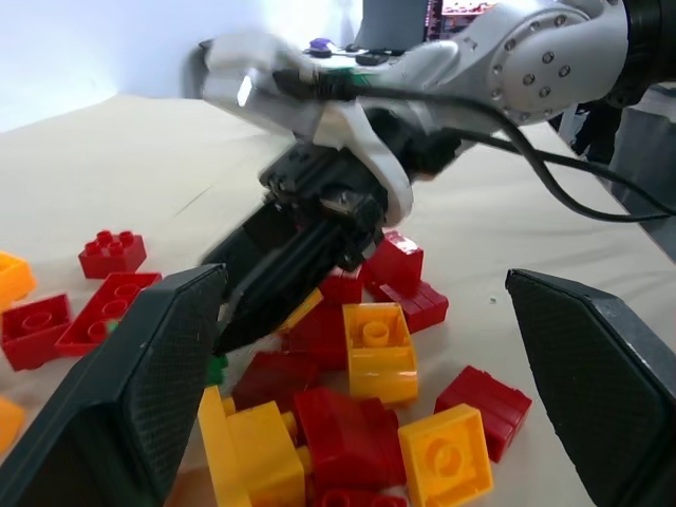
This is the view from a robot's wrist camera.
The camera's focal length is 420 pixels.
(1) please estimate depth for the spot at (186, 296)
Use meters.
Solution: 0.079 metres.
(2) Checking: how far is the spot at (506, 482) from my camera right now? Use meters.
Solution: 0.148 metres.
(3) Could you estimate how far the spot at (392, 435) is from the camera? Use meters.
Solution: 0.151 metres.
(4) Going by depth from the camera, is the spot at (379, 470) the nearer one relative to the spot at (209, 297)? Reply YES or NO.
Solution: NO.
